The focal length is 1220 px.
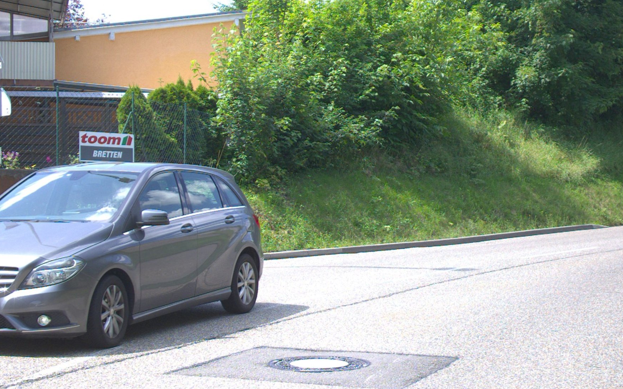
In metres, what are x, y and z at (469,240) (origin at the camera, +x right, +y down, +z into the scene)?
(3.18, 0.93, 24.58)

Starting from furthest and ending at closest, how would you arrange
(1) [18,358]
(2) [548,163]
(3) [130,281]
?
(2) [548,163] → (3) [130,281] → (1) [18,358]

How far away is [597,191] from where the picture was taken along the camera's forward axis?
3321 centimetres

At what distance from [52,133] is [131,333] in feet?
58.3

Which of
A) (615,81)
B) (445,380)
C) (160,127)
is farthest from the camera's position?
(615,81)

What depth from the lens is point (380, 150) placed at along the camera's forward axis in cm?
2789

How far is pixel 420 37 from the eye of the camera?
31.6 meters

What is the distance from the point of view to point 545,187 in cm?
3177

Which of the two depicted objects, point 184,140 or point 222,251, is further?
point 184,140

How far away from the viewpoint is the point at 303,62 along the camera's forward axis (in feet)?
81.8

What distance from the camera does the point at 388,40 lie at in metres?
28.6

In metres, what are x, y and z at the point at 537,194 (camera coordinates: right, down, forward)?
(5.74, 0.01, 30.94)

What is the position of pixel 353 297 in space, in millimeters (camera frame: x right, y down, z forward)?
(483, 1185, 14029)

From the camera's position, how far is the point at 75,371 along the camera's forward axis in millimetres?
8901

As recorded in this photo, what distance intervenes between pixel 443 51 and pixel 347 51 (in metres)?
3.06

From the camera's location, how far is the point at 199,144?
23.0 meters

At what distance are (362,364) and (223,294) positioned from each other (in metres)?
3.15

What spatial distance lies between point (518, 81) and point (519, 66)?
1.31 metres

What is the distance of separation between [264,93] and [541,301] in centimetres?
1077

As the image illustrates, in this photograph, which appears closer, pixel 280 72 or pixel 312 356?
pixel 312 356

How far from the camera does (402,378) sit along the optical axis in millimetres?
8701

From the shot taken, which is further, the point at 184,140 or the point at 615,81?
the point at 615,81

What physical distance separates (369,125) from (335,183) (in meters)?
1.84
